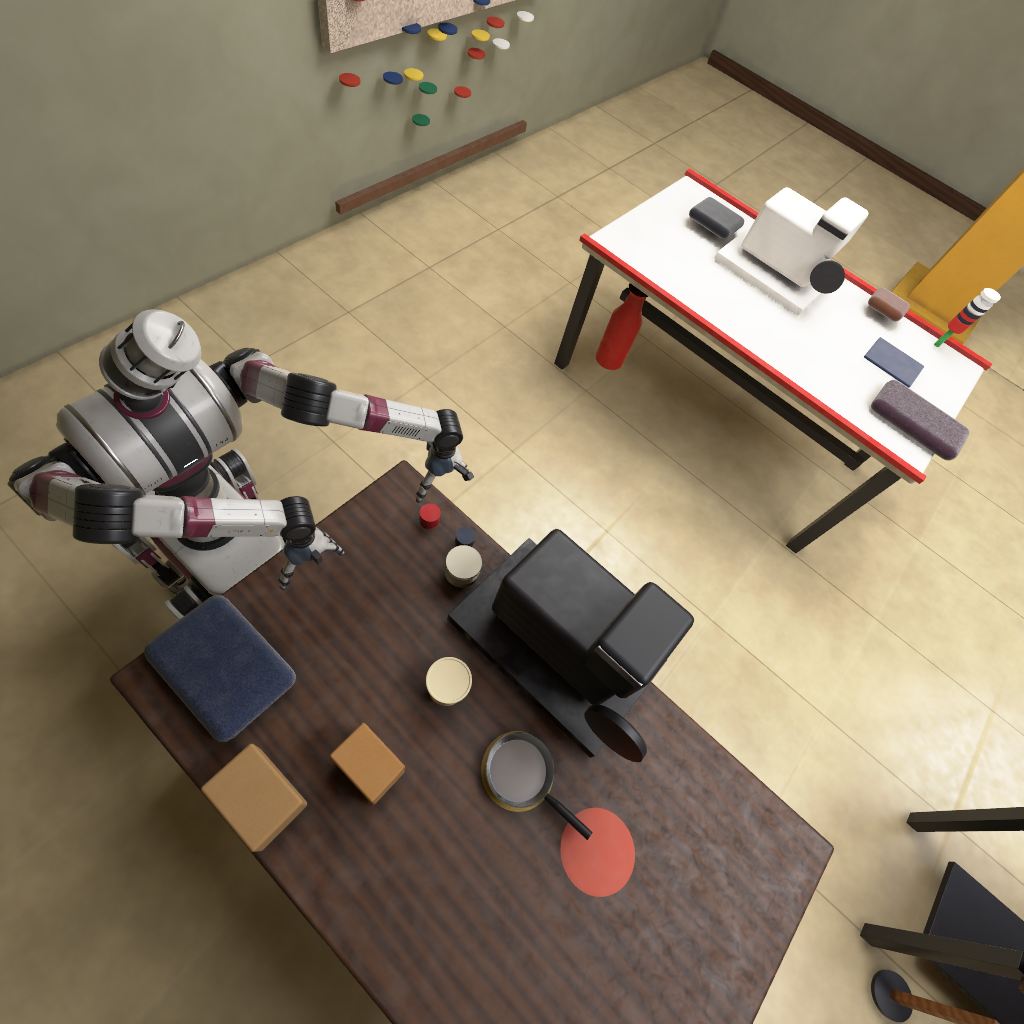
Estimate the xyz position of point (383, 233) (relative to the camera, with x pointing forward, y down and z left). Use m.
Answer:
(3.472, -1.661, 0.766)

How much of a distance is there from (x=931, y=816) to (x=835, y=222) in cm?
230.8

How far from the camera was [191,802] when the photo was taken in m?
1.940

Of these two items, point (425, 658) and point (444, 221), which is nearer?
point (425, 658)

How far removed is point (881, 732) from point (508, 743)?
74.87 inches

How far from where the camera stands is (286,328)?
2993mm

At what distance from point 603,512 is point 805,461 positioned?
4.090 feet

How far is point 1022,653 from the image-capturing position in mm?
2789

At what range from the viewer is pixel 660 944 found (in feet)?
4.339

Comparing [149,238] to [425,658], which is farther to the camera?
[149,238]

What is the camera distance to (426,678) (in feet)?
4.712

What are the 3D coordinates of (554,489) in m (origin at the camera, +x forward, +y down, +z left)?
(2.791, -0.108, -0.204)

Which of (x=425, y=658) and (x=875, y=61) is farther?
(x=875, y=61)

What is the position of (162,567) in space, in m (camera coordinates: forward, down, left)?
(1.978, 0.189, 1.188)

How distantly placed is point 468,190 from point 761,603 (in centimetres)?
312.1

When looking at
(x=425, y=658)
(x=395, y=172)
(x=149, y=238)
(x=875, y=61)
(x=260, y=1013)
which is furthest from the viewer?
(x=875, y=61)

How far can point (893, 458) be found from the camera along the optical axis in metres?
2.160

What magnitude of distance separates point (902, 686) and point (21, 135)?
4.125 meters

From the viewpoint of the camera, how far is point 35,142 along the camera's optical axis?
212.8 centimetres

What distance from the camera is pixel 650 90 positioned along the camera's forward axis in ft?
16.115

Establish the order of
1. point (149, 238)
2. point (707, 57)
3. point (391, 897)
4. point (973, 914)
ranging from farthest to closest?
point (707, 57) > point (149, 238) > point (973, 914) > point (391, 897)

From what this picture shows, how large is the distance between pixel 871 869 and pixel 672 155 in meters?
4.670

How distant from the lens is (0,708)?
6.487 feet
